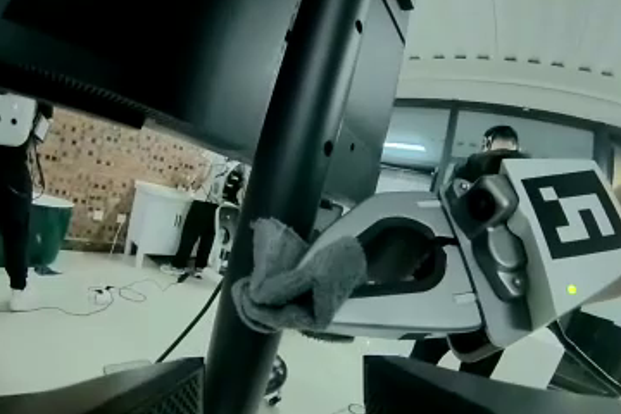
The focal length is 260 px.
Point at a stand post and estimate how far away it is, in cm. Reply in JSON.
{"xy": [304, 121], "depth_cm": 14.6}
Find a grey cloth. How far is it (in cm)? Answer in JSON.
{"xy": [288, 294], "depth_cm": 11.0}
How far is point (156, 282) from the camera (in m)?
2.19
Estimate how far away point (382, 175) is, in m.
3.18
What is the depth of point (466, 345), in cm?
14.5
